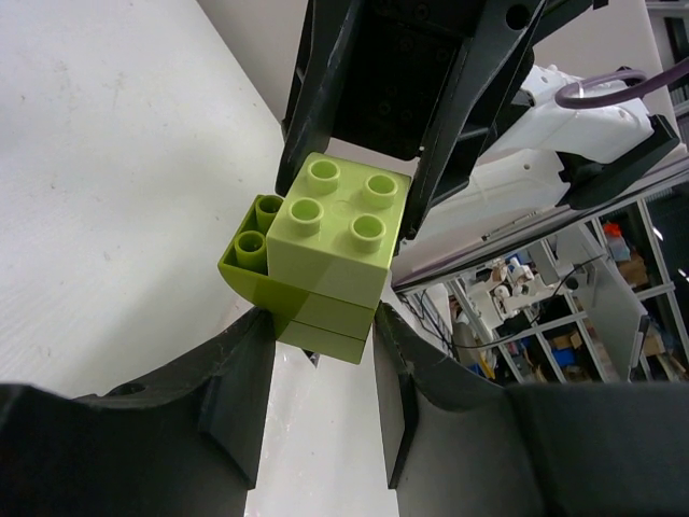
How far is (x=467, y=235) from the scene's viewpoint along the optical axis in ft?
2.597

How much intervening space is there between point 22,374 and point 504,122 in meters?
0.350

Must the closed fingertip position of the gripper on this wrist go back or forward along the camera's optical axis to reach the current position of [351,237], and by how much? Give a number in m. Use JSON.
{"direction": "back", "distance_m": 0.042}

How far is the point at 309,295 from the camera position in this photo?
0.409 ft

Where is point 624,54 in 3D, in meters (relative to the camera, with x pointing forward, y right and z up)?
(0.619, 0.414, 0.312)

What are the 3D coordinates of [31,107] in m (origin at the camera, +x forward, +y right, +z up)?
(0.307, -0.232, 0.116)

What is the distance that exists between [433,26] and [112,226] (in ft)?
0.923

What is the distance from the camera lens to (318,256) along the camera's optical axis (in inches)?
4.28

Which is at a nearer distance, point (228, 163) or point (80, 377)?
point (80, 377)

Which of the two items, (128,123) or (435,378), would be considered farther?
(128,123)

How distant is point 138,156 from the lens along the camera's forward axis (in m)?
0.382

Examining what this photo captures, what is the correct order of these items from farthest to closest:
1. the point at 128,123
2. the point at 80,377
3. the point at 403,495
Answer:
the point at 128,123 → the point at 80,377 → the point at 403,495

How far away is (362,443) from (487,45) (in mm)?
474

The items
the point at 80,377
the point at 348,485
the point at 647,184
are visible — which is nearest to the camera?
the point at 80,377

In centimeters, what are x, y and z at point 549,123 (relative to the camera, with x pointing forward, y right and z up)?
(33.9, 16.4, 11.4)

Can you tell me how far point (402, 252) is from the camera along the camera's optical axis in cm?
82.5

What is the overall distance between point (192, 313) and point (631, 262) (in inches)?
146.74

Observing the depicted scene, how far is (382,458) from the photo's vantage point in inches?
21.06

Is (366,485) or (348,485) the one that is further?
(366,485)

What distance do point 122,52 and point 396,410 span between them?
47.8 cm

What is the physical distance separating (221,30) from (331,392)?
1.919ft

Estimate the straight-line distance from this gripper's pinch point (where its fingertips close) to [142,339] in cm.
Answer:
21.9

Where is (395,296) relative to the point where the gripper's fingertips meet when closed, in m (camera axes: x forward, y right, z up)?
(0.683, 0.102, -0.047)

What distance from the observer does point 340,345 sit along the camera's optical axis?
5.73 inches

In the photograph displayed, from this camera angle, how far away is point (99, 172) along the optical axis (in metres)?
0.336

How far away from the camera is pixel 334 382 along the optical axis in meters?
0.510

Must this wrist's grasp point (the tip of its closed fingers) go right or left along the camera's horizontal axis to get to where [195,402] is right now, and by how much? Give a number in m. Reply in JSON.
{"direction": "left", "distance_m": 0.018}
